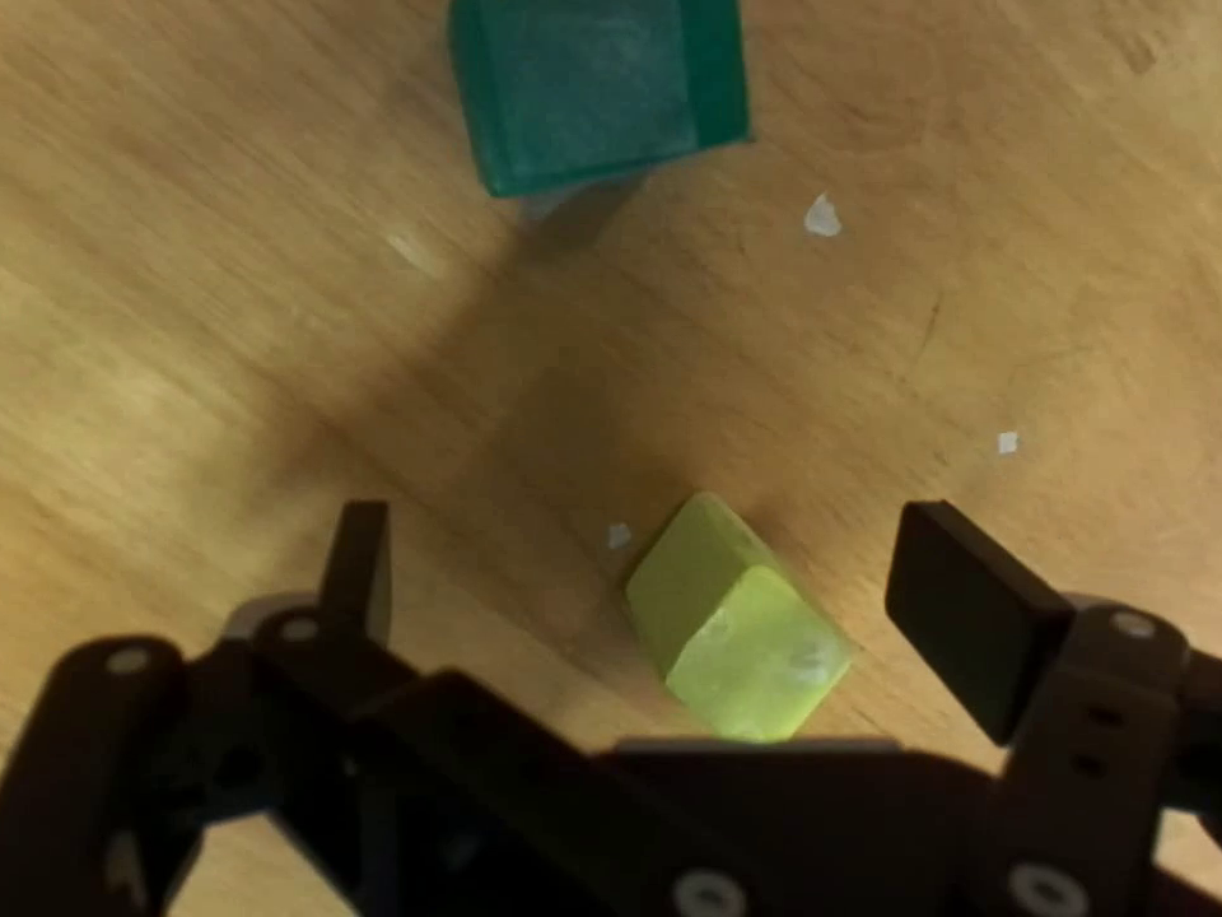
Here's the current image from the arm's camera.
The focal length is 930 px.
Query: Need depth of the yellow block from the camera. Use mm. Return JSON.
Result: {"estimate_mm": 157}
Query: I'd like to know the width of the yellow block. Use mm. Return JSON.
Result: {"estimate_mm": 28}
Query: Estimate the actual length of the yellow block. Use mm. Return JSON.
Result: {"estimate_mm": 42}
